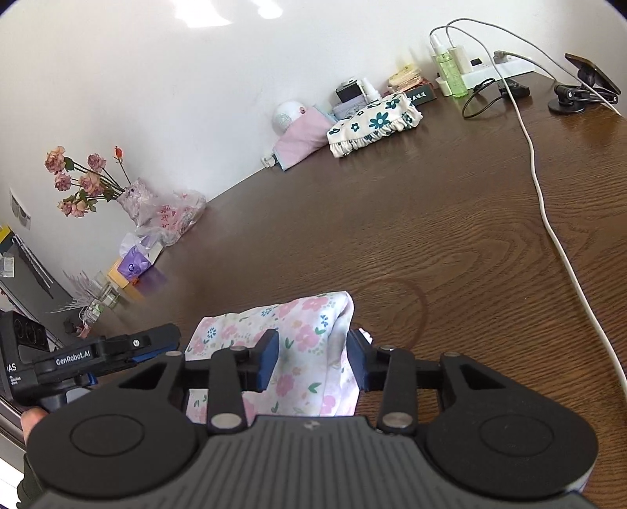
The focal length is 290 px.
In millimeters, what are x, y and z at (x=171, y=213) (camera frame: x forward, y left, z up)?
(886, 476, 175)

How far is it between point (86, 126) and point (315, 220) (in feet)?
3.778

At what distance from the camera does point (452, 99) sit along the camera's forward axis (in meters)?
0.443

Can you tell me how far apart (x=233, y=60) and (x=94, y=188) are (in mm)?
655

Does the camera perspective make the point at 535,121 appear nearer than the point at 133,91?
Yes

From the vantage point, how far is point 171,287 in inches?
21.25

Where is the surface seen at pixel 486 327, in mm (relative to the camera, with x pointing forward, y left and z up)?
(153, -104, -37)

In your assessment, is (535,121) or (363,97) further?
(363,97)

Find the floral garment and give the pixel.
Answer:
(290, 341)

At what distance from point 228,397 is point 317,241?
0.922 ft

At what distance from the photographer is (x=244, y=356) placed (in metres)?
0.093

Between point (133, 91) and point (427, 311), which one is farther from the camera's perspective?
point (133, 91)

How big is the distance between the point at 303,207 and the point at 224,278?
6.17 inches

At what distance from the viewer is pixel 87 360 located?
0.162 m

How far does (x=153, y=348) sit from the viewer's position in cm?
20.4

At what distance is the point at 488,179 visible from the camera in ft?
0.797

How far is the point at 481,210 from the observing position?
22.1 cm

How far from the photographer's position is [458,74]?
407 millimetres
